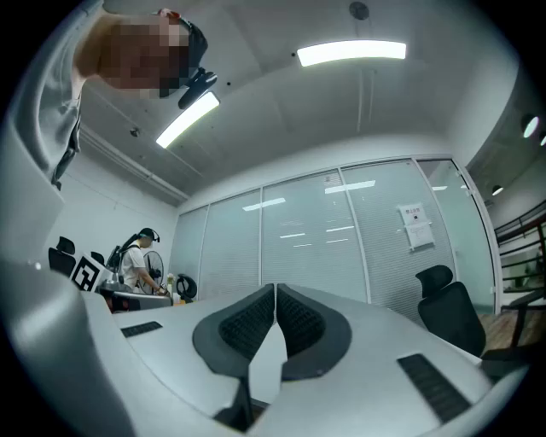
the point at <242, 206> vs the point at <231, 284> depth delta: 0.45 m
the point at <229, 166> vs the point at <250, 225> depth delta: 0.83 m
the point at <171, 224> vs the point at <282, 221> depth delta: 1.06 m
the point at <284, 275> distance from viewpoint: 1.42 m
real distance the point at <171, 224> to the point at <231, 284>: 2.44 m
